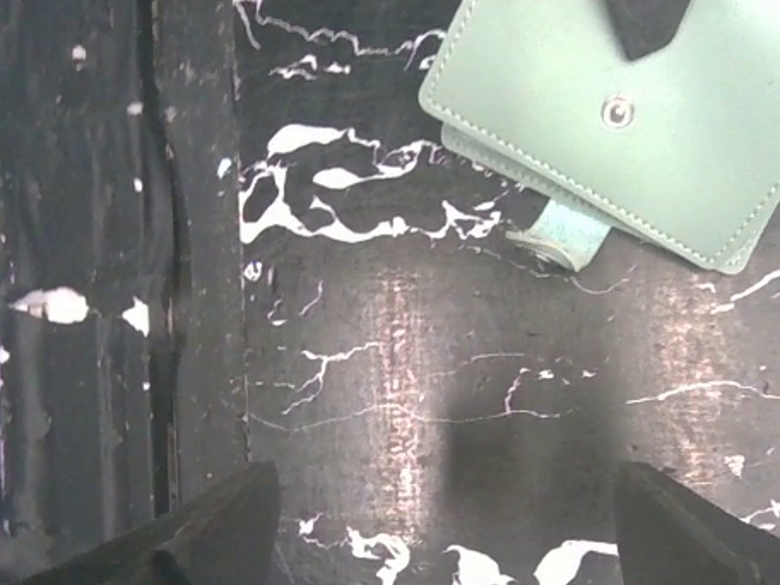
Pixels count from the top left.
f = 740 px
Should the end effector go left or right so it's aligned with the card holder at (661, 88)?
Right
The card holder — how far ahead of the fingertips along the approach axis?
Roughly 108 mm
